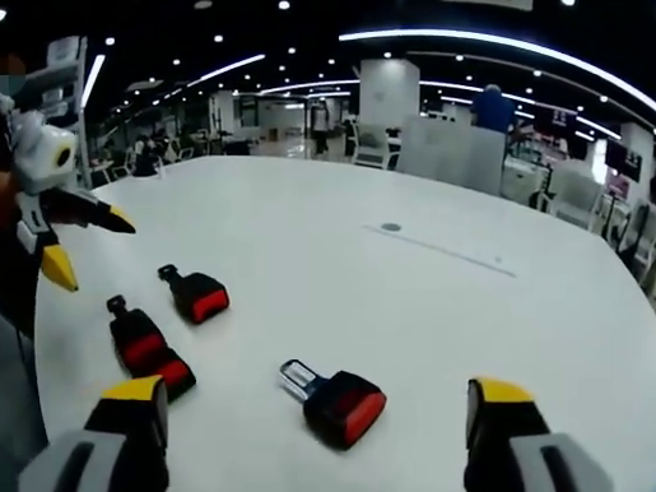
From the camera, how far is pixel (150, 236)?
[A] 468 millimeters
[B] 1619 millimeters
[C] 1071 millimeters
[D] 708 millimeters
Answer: [A] 468 millimeters
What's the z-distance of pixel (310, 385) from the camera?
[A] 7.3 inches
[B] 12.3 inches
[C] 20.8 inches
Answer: [A] 7.3 inches
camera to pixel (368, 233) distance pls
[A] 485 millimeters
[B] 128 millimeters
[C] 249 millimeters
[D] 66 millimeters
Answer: [A] 485 millimeters
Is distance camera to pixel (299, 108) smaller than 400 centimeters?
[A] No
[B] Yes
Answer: [A] No
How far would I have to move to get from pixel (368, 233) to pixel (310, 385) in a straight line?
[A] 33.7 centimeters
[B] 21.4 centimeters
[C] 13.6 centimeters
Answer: [A] 33.7 centimeters
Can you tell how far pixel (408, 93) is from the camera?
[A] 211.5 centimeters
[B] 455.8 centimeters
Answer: [B] 455.8 centimeters
